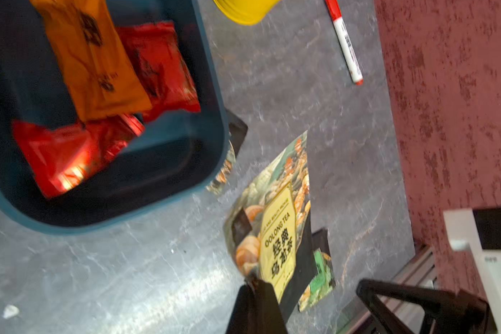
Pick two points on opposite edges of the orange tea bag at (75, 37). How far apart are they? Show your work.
Actual size ~ 5.2 cm
Opposite edges: (52, 47), (112, 23)
Size in the image = sqrt((112 - 52)**2 + (47 - 23)**2) = 65 px
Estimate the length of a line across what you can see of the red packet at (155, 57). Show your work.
Actual size ~ 8.0 cm
Opposite edges: (145, 24), (171, 110)
Size in the image = sqrt((171 - 145)**2 + (110 - 24)**2) = 90 px
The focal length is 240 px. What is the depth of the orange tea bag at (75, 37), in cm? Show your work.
Distance = focal length * actual size / size in the image = 240 * 5.2 / 65 = 19.2 cm
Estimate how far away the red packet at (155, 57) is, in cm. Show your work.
Distance = focal length * actual size / size in the image = 240 * 8.0 / 90 = 21.3 cm
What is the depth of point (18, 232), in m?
0.20
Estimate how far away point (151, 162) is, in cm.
24.7
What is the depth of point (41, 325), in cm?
20.0
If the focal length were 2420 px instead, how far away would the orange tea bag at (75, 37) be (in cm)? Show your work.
Distance = focal length * actual size / size in the image = 2420 * 5.2 / 65 = 193.6 cm
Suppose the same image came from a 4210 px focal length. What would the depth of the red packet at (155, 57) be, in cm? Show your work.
Distance = focal length * actual size / size in the image = 4210 * 8.0 / 90 = 374.2 cm
